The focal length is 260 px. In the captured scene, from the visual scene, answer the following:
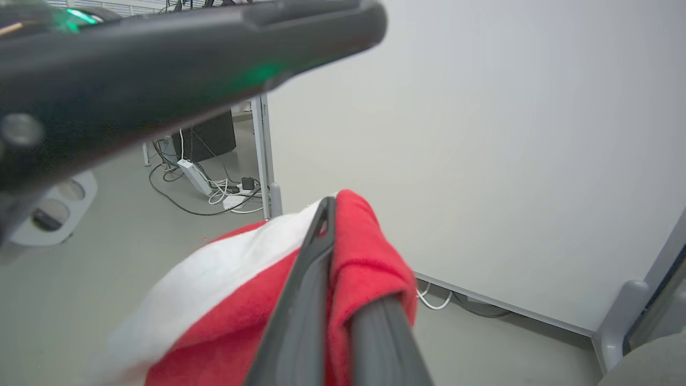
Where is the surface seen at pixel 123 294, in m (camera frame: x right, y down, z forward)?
(-0.654, 0.308, 0.767)

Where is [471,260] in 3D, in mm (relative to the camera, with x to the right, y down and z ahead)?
(333, 175, 662)

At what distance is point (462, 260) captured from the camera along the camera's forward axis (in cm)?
67.4

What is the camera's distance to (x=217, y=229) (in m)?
1.090

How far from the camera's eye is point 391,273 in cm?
6.7

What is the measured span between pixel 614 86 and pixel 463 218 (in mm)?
367

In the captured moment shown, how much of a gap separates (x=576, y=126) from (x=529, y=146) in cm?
8.0

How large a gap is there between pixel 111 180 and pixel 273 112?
1403 mm

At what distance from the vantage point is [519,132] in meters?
0.515

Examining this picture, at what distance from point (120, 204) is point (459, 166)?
1534 mm

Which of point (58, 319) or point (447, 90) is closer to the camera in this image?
point (447, 90)

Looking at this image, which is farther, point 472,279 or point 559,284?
point 472,279

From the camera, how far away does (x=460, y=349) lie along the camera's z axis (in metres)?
0.629

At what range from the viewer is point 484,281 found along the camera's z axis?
664mm

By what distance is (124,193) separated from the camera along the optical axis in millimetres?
1389

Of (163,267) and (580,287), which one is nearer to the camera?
(580,287)

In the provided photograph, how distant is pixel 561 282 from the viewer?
0.573m
